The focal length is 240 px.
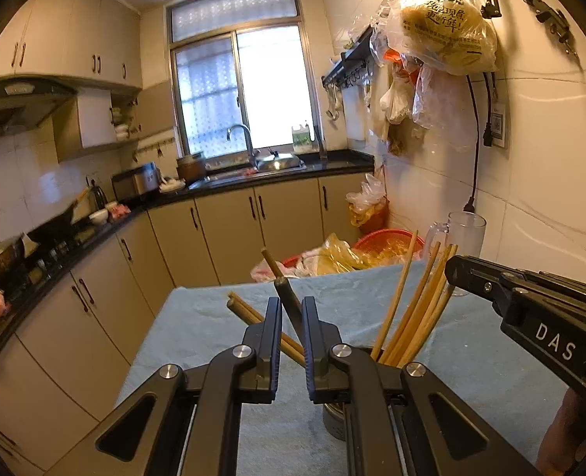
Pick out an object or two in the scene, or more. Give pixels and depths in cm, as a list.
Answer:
- cup [334, 422]: 17.8 cm
- single dark-ended chopstick [286, 294]: 12.5 cm

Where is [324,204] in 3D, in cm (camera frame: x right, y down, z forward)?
(17.9, -18.9, 133.8)

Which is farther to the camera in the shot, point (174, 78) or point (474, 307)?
point (174, 78)

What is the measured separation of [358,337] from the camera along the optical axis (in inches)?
13.21

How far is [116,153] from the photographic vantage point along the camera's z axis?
1536mm

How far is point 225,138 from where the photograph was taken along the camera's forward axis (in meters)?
1.754

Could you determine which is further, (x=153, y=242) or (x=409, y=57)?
(x=153, y=242)

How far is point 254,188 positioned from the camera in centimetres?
127.9

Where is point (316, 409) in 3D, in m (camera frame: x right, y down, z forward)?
(0.029, 0.209, 0.237)

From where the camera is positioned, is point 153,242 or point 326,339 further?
point 153,242

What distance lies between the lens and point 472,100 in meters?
0.388

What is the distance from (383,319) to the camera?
36.1 cm

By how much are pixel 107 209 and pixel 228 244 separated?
80.4 cm

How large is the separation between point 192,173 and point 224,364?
167.0 centimetres

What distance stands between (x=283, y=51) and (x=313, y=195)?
125.4 centimetres

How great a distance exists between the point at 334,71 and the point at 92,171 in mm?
1794

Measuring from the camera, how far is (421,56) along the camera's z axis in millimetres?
357

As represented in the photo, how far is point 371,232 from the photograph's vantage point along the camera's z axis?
1.221m
